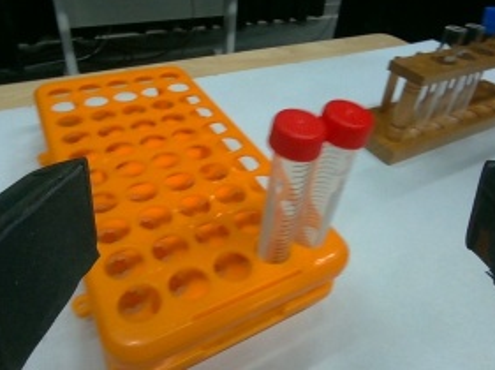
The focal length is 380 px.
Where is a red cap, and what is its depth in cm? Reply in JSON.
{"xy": [298, 127], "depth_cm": 14.1}
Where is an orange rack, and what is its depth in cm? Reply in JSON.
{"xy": [184, 295], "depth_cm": 17.3}
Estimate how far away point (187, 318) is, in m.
0.158
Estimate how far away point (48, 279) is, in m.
0.071
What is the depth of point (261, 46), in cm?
223.4
